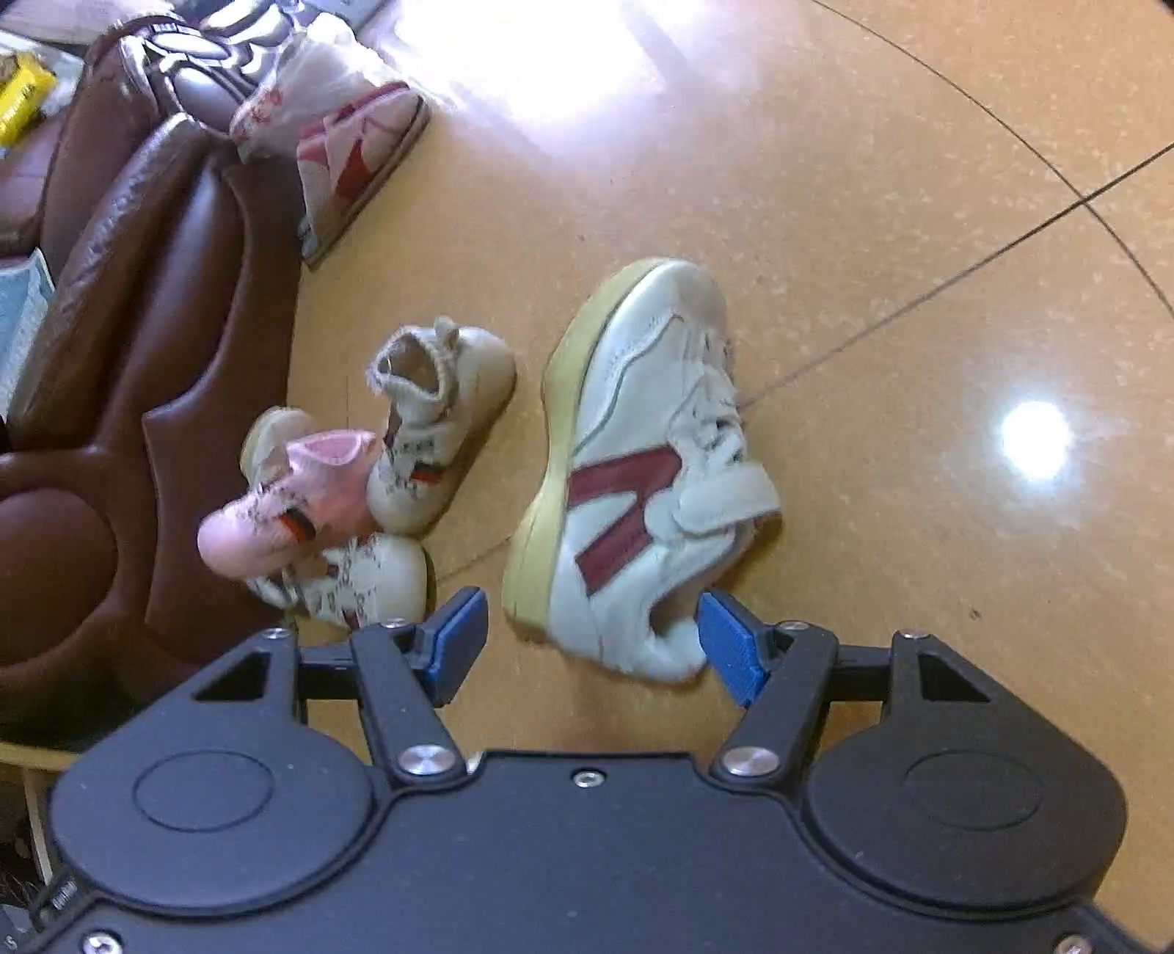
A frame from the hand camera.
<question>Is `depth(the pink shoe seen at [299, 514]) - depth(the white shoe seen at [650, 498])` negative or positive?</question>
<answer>positive</answer>
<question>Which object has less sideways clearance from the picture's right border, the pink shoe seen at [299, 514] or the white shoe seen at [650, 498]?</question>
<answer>the white shoe</answer>
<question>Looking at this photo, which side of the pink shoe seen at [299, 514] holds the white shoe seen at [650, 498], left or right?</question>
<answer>right</answer>
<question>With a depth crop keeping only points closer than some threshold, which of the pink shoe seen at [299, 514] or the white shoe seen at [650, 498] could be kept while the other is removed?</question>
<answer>the white shoe</answer>
